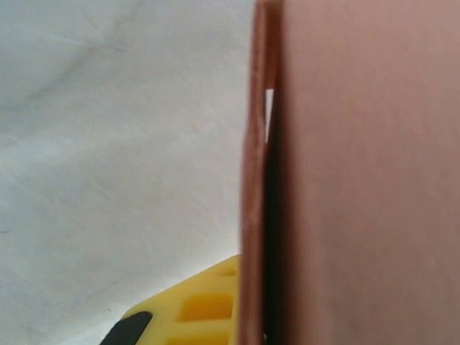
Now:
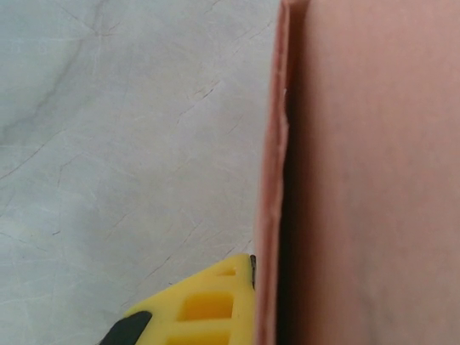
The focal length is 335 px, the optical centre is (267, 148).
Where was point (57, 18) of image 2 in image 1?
[77, 21]
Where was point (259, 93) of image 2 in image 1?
[244, 141]
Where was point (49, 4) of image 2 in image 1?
[74, 7]
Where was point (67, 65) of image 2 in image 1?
[72, 67]
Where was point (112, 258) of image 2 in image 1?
[56, 271]
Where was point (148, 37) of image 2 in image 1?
[157, 63]
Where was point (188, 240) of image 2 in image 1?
[139, 268]
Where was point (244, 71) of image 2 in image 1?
[236, 118]
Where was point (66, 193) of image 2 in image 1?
[30, 192]
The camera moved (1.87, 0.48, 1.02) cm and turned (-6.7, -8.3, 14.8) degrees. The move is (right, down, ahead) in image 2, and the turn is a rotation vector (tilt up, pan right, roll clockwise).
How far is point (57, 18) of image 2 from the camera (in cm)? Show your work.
Same point in image 1: (77, 21)
Lens distortion: small
Without the rotation = (77, 21) rotated by (6.7, 8.3, -14.8) degrees = (101, 32)
Shift in x = 101 - 57 = 44 px
Pixels from centre = 101 - 267 = -166 px
Depth = (focal length × move right - pixels from centre × move ahead) / shift = (335 × 1.87 - (-166) × 1.02) / 44 = (626.45 - (-169.32)) / 44 = 795.77 / 44 = 18.1 cm
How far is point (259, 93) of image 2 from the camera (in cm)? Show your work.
Same point in image 1: (244, 141)
Lens distortion: small
Without the rotation = (244, 141) rotated by (6.7, 8.3, -14.8) degrees = (286, 102)
Shift in x = 286 - 259 = 27 px
Pixels from centre = 286 - 267 = 19 px
Depth = (focal length × move right - pixels from centre × move ahead) / shift = (335 × 1.87 - 19 × 1.02) / 27 = (626.45 - 19.38) / 27 = 607.07 / 27 = 22.5 cm
